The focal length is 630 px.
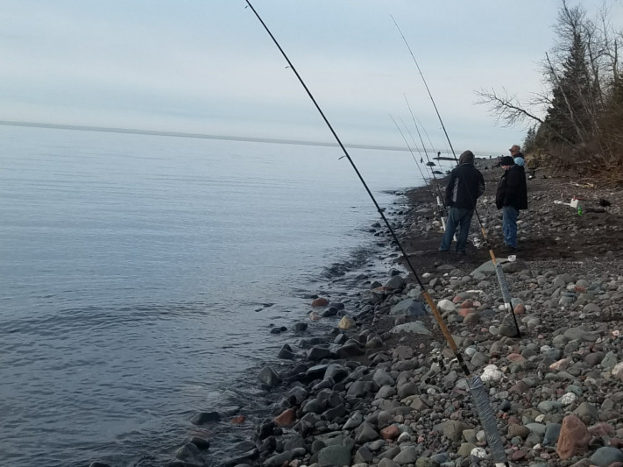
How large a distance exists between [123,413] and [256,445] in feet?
5.32

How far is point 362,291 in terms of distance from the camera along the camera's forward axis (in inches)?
457

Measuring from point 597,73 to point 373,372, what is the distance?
26411 mm

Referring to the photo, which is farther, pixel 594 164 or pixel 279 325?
pixel 594 164

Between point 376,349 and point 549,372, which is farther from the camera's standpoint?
point 376,349

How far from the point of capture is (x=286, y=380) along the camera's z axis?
7.03 m

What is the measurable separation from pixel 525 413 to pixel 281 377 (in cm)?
329

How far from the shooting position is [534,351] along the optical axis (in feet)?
18.8

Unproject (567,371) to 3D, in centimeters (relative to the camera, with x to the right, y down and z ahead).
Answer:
(207, 111, 506)

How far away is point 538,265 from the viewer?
9.47m

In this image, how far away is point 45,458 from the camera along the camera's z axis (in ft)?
17.6

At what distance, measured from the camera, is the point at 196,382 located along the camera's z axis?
7.06 metres

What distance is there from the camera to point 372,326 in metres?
8.75

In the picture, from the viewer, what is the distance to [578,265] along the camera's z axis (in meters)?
9.34

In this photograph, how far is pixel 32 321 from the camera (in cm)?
897

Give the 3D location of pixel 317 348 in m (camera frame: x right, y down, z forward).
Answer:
(0.08, 1.42, 7.72)

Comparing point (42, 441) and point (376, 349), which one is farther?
point (376, 349)

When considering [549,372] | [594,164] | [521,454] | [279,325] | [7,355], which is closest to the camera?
[521,454]

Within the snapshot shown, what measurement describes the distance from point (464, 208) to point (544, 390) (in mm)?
6563

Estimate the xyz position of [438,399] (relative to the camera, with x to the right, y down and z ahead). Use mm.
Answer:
(1074, 1407, 5291)

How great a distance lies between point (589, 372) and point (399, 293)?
5675 mm

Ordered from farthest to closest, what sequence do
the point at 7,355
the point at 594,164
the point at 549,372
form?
the point at 594,164 > the point at 7,355 > the point at 549,372

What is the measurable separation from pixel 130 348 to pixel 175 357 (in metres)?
0.75
